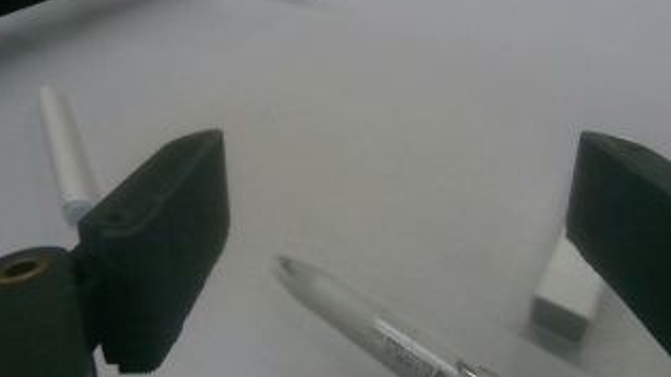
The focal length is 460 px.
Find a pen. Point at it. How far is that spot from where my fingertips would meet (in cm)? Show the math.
Where the fingertips would meet: pixel (391, 159), depth ≈ 11.2 cm
Pen: pixel (373, 324), depth ≈ 17.6 cm
Ahead = object depth - fingertip depth = 17.6 - 11.2 = 6.4 cm
Right of the fingertips ≈ -0.1 cm
Down from the fingertips ≈ 6.8 cm
Total distance = √(ahead² + right² + down²) = √(6.4² + (-0.1)² + 6.8²) = 9.3 cm
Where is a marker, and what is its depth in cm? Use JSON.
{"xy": [64, 150], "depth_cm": 27.3}
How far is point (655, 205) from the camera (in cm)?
7.3
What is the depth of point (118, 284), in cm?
6.3
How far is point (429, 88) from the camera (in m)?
0.293
